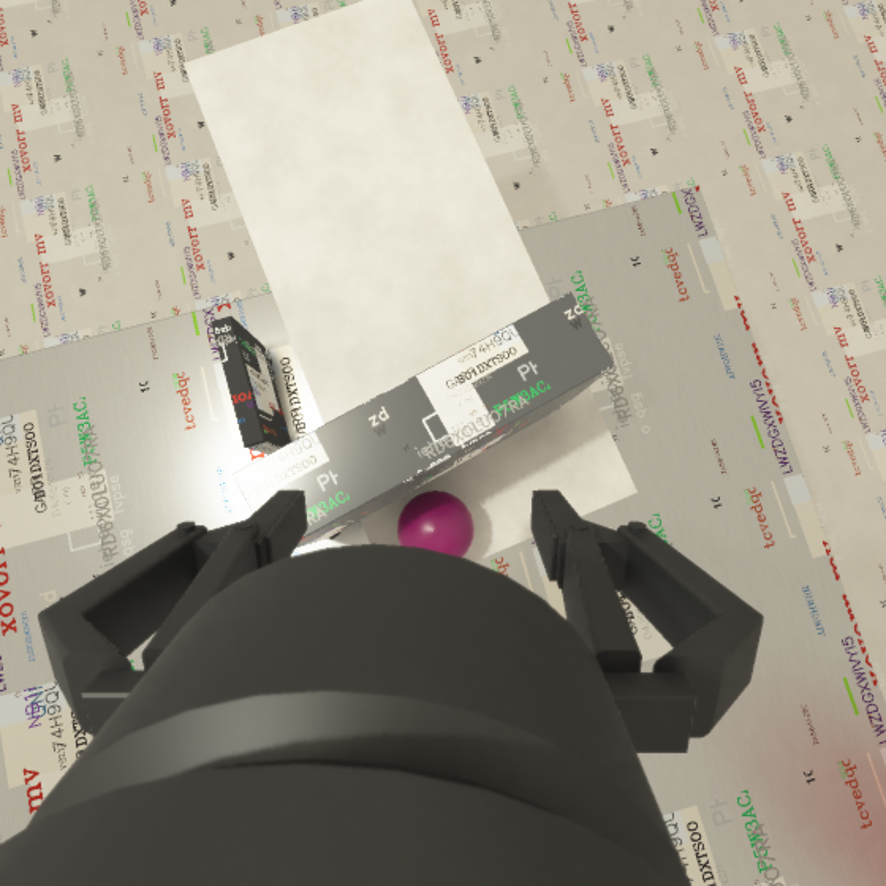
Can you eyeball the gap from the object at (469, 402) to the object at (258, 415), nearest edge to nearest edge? About 2.4 centimeters
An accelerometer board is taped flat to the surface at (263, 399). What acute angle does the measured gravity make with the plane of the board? About 0°
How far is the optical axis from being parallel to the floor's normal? About 7°
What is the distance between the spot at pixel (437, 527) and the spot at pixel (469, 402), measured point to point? About 10.1 centimeters
